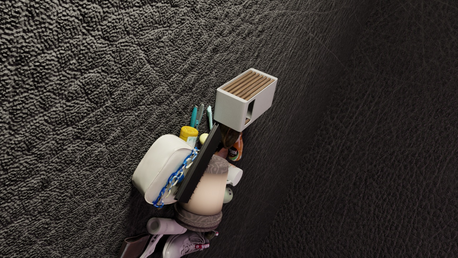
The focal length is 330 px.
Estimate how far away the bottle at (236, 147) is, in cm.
133.2
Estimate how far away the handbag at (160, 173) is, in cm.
92.3
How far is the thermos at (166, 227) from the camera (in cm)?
114.3
